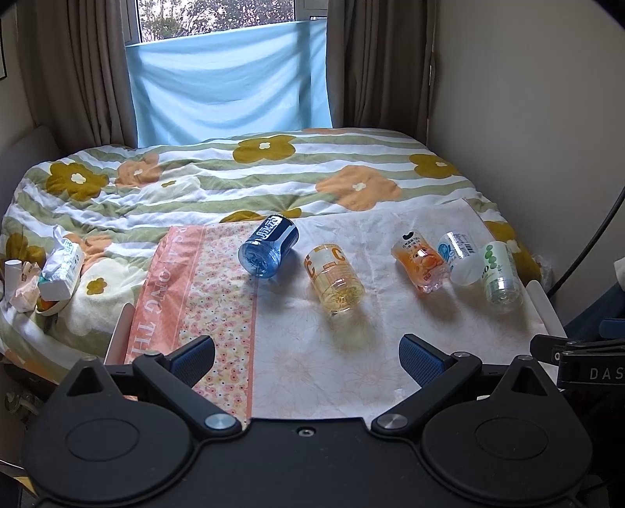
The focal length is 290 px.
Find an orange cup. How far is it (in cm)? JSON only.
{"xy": [420, 261], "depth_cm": 38.8}
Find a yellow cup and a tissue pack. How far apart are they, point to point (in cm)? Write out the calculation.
Yellow cup: pixel (334, 279), depth ≈ 36.7 cm
Tissue pack: pixel (61, 267), depth ≈ 56.9 cm
Difference in the image plane ≈ 68.4 cm
Depth difference = 56.9 - 36.7 = 20.2 cm
Straight-line distance = √(difference in the image plane² + depth difference²) = √(68.4² + 20.2²) = 71.3 cm
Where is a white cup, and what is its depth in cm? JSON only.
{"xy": [460, 258], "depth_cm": 38.9}
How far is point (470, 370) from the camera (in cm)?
8.3
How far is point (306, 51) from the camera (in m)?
1.245
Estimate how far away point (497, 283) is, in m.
0.359
